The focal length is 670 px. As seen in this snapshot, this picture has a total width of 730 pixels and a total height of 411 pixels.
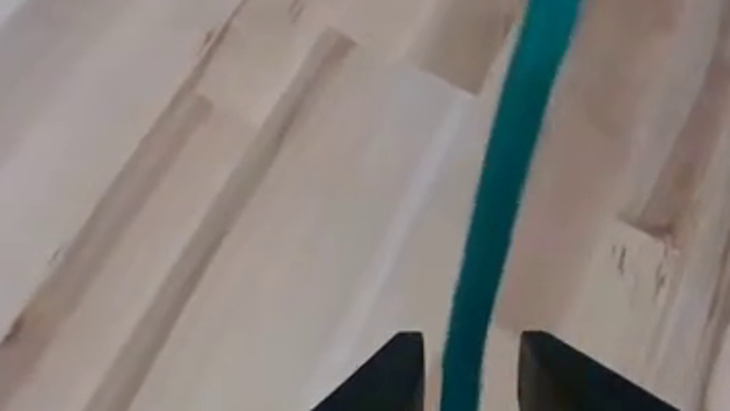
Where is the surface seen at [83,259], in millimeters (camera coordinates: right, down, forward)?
(-123, 24, 296)

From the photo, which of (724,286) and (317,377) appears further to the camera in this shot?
(724,286)

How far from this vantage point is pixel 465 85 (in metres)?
0.359

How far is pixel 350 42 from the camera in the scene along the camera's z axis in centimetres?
35.9

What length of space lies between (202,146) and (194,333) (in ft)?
0.296

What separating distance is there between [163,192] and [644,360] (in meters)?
0.244

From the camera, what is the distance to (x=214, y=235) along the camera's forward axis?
309 mm

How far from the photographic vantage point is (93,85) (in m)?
0.328

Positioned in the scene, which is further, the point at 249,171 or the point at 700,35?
the point at 700,35

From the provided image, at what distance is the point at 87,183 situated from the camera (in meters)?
0.309

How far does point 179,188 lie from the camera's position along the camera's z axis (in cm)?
31.5

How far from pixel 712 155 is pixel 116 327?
0.323 m

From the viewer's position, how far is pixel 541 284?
32.3 cm

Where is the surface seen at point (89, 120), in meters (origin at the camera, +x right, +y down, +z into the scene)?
(-0.129, -0.039, 0.321)

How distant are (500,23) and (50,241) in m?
0.258

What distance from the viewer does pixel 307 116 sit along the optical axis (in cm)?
33.9

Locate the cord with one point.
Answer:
(457,397)

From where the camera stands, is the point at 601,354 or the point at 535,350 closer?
the point at 535,350
